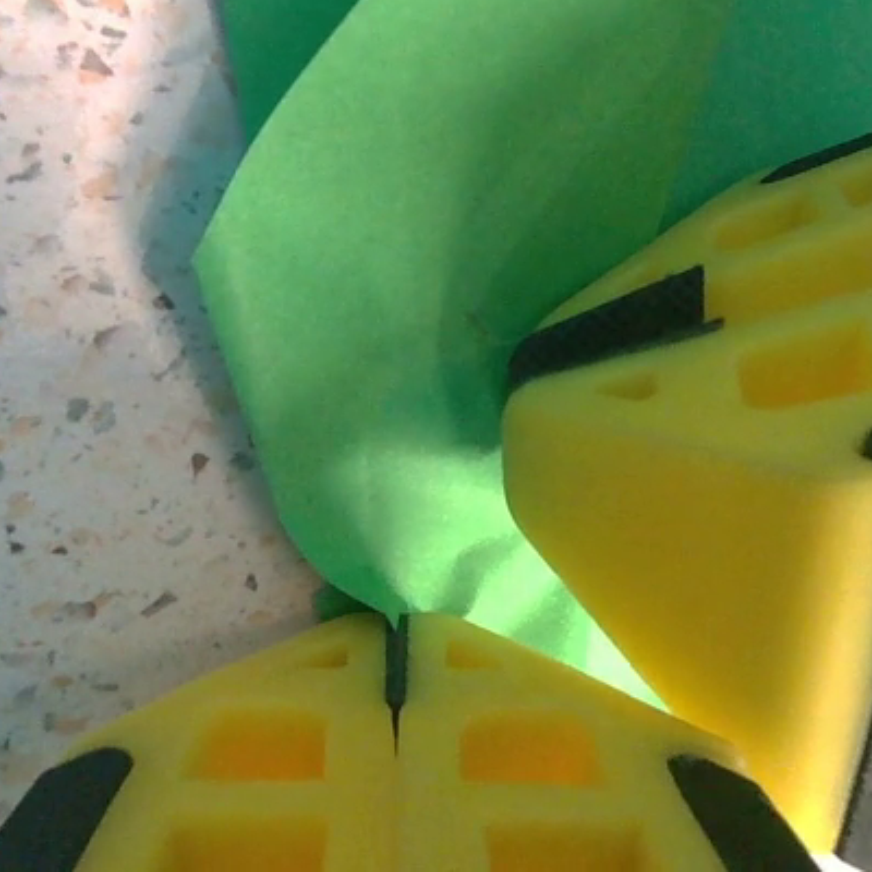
- the paper located at column 452, row 219 side-to-side offset: Right: 0.5 cm.
- end effector to the paper located at column 452, row 219 axial: 1.3 cm.
- the paper located at column 452, row 219 offset above or below gripper aim (wrist camera): Up: 4.6 cm.
